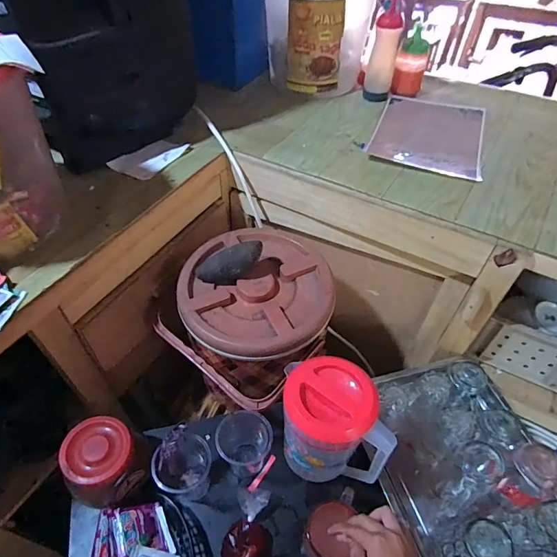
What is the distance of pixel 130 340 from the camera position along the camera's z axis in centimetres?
74.8

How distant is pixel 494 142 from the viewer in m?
0.832

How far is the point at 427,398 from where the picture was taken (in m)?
0.688

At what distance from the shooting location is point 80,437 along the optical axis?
1.791ft

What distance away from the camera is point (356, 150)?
81.1 cm

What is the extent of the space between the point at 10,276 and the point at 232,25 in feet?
2.268

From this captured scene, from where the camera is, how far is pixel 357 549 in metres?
0.446

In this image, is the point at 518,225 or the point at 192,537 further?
the point at 518,225

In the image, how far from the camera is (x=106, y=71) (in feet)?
2.209

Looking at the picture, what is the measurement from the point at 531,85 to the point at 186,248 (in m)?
0.948

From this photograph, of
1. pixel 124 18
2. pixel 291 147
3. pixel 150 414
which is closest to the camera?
pixel 124 18

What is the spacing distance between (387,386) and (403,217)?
0.293 meters

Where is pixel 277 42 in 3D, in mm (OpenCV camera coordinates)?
(-7, -517, 957)

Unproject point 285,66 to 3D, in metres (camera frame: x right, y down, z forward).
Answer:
(0.010, -0.479, 0.980)

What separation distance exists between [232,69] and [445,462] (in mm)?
922

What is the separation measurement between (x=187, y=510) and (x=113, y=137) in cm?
67.7

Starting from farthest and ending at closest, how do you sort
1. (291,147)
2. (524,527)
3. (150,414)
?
(150,414) > (291,147) > (524,527)

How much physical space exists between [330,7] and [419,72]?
0.253 m

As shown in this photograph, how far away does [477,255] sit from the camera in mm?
666

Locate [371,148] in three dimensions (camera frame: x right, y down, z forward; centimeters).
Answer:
(17.8, -24.4, 81.5)

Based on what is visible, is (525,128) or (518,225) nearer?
(518,225)

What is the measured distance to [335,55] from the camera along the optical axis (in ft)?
2.965

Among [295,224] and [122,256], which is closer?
[122,256]
